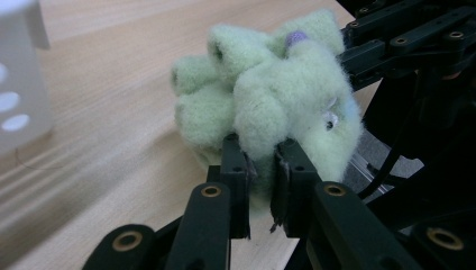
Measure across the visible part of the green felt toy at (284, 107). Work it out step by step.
Physical size ≈ 6.5 cm
Edge pixels: (181, 132), (350, 92)
Size in the image = √((350 - 181)² + (132 - 92)²) = 174 px
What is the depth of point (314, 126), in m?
0.088
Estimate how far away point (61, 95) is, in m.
0.132
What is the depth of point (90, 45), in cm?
15.4
